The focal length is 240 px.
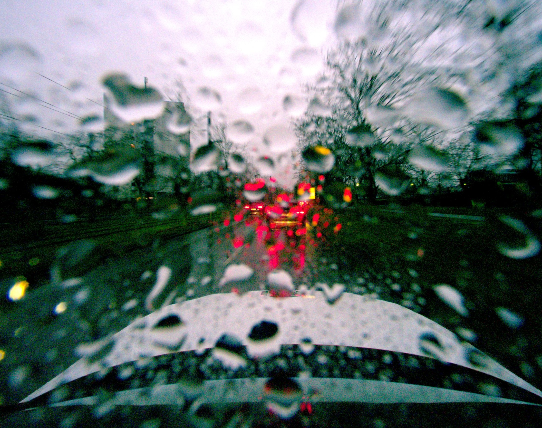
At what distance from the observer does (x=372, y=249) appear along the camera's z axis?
6.82m

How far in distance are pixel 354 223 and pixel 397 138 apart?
597 centimetres

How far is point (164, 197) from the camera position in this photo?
4725 centimetres

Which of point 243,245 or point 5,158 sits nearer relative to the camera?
point 243,245

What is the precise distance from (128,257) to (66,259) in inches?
56.9

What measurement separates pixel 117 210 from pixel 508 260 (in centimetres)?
4269

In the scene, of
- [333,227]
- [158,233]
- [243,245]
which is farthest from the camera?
[333,227]

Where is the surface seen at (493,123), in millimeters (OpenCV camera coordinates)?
(6426, -2585, 6501)

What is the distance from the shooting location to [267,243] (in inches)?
401

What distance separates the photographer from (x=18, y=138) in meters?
14.0

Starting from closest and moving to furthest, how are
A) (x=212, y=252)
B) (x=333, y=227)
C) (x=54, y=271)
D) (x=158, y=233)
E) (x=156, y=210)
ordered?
(x=54, y=271) < (x=212, y=252) < (x=158, y=233) < (x=333, y=227) < (x=156, y=210)

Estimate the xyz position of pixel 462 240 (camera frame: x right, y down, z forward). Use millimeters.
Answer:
(6050, 805, 7329)

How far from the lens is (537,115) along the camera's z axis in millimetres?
4622

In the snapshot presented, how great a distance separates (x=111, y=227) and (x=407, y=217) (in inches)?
776

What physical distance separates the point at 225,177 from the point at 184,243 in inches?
434

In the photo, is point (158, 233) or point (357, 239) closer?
point (357, 239)

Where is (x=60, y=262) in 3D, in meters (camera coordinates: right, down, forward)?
(-4.80, 1.08, 5.63)

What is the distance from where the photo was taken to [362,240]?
322 inches

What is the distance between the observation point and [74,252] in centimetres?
654

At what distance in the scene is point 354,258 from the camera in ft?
19.5

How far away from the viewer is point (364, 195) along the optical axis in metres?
46.7

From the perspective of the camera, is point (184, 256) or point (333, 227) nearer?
point (333, 227)

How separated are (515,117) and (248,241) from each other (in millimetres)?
8599
